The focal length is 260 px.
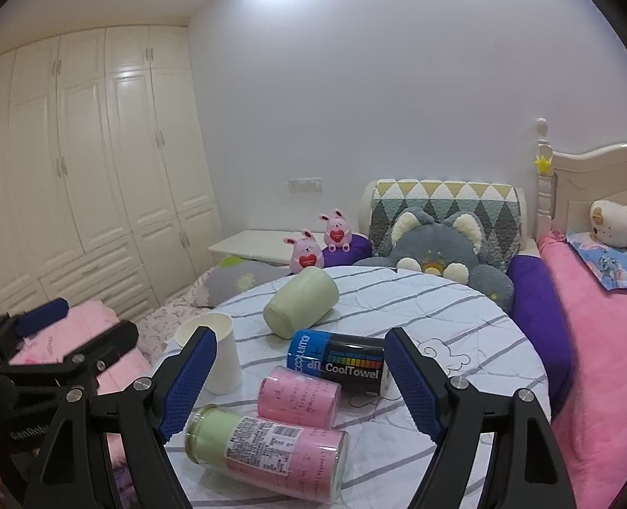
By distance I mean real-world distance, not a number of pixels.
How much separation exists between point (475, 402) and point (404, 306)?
1.158 feet

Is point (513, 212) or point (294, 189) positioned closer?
point (513, 212)

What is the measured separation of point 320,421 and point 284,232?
158.3 cm

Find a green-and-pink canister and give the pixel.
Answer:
(270, 451)

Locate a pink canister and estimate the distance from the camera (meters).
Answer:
[299,395], 0.210 meters

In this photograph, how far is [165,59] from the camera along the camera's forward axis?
144.2cm

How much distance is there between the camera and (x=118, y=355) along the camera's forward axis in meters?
0.101

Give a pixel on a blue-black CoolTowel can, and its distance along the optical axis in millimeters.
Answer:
(338, 361), 249 millimeters

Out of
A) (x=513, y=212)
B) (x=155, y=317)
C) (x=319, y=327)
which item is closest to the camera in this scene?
(x=319, y=327)

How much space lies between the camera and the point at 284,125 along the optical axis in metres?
1.433

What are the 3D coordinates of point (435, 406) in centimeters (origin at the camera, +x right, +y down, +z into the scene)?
(3.9, 4.7, 6.7)

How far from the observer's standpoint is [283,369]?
238 millimetres

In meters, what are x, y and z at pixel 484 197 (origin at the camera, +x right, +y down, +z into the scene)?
(0.681, -0.232, 0.867)

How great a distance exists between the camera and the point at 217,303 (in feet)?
4.110

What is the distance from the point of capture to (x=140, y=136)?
146.3 centimetres

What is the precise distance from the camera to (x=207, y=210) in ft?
6.669

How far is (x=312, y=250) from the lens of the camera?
84.3 cm

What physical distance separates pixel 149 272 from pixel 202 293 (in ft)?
2.241

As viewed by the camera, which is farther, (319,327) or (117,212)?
(117,212)

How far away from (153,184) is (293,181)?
41.29 inches
